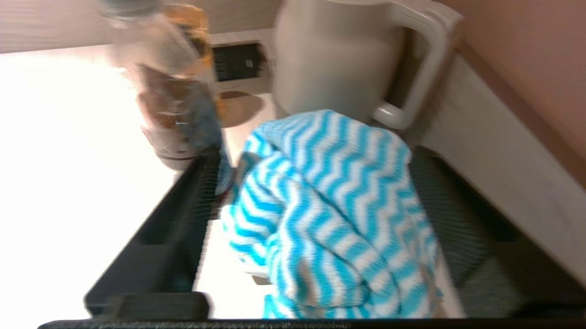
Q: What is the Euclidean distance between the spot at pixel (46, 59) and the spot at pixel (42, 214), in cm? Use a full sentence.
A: The vector from the spot at pixel (46, 59) to the spot at pixel (42, 214) has a length of 33.4 cm.
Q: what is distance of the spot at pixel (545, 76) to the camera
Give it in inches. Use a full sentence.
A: The spot at pixel (545, 76) appears at a camera distance of 8.0 in.
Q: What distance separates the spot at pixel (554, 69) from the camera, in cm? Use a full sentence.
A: From where the picture was taken, the spot at pixel (554, 69) is about 19.8 cm away.
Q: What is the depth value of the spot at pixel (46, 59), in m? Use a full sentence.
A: From where the picture was taken, the spot at pixel (46, 59) is about 0.510 m away.
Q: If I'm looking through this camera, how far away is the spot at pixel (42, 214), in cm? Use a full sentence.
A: The distance between the lens and the spot at pixel (42, 214) is 33.4 cm.
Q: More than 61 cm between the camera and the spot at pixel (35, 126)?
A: no
